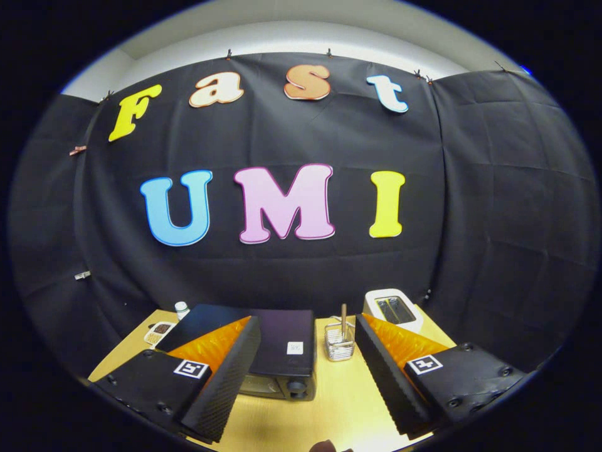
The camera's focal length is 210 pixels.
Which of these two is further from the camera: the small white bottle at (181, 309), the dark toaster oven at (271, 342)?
small white bottle
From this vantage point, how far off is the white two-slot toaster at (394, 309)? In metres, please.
0.467
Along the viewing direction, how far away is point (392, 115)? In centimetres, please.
77.0
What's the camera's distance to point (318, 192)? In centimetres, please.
78.0
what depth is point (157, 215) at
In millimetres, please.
706
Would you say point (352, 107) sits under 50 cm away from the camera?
nope
